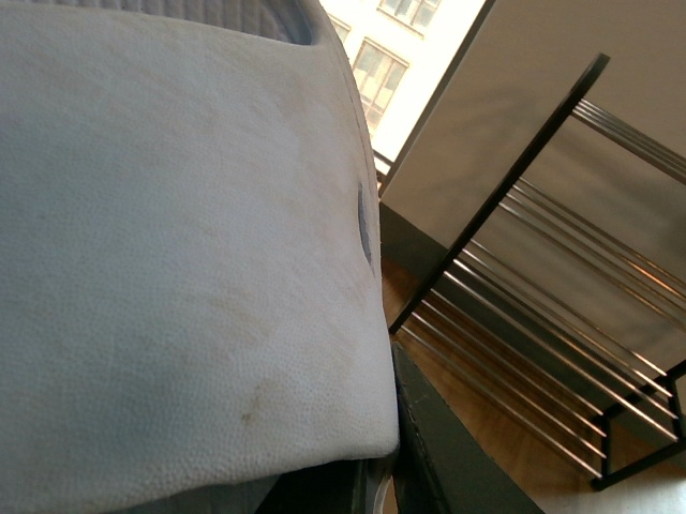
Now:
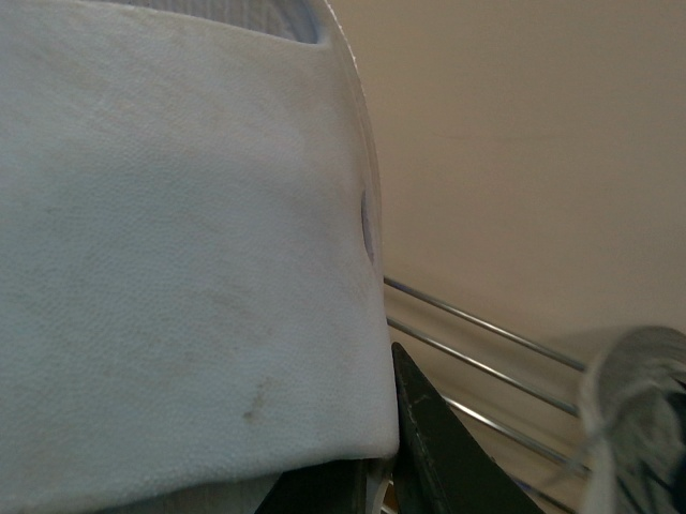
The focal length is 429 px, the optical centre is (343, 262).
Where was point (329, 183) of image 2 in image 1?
moved
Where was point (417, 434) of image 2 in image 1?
on the gripper
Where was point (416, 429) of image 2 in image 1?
on the gripper
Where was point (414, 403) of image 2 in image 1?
on the gripper
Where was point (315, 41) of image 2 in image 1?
moved
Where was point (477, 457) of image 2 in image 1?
on the gripper
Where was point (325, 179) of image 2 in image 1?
moved
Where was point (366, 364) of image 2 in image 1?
moved
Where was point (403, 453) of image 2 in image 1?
on the gripper
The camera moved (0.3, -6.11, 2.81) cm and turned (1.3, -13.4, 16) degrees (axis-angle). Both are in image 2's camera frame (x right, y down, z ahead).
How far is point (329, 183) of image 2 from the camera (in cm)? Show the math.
Same point in image 1: it moved, so can't triangulate
Depth by eye ≈ 8.0 cm
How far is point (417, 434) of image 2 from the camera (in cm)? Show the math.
Same point in image 1: it moves with the camera, so can't triangulate
Depth by eye ≈ 6.8 cm
